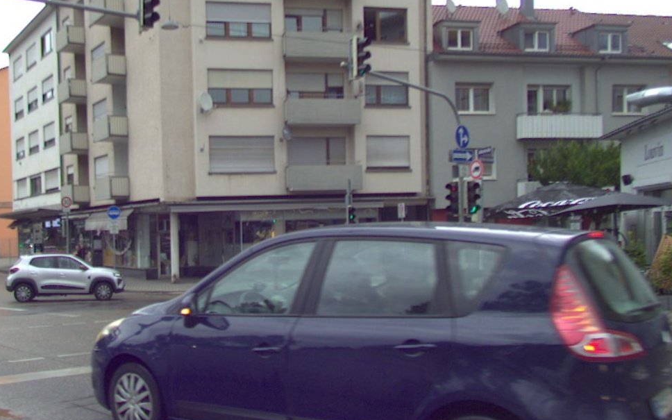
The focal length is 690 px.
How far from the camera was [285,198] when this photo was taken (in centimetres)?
3153

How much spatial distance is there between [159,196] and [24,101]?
2359 cm

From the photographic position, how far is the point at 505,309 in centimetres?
375

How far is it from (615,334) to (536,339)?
357mm

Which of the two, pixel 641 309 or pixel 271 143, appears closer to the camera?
pixel 641 309

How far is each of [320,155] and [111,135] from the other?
9.86 meters

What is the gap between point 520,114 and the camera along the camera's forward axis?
3553cm

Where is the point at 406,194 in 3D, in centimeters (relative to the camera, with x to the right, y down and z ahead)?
(313, -68, 3374)

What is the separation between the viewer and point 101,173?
35.5 metres

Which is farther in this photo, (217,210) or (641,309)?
(217,210)

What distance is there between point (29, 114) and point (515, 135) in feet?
104

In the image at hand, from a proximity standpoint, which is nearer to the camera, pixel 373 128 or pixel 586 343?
pixel 586 343

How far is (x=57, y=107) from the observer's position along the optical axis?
40996 mm

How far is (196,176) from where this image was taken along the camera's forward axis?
97.5 feet

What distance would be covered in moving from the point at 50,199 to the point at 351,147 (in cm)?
2168

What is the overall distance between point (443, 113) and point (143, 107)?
13.9 metres

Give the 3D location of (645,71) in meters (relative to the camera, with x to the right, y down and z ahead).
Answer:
(14.78, -6.55, 38.11)

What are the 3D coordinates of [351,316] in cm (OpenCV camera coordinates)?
(8, 61, 418)

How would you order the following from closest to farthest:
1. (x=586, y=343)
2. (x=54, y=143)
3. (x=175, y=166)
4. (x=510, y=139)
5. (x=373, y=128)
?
1. (x=586, y=343)
2. (x=175, y=166)
3. (x=373, y=128)
4. (x=510, y=139)
5. (x=54, y=143)

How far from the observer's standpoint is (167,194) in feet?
96.7

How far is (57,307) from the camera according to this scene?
1965cm

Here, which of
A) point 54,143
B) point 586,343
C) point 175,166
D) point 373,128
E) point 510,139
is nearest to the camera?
point 586,343

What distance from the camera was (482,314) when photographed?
383 cm
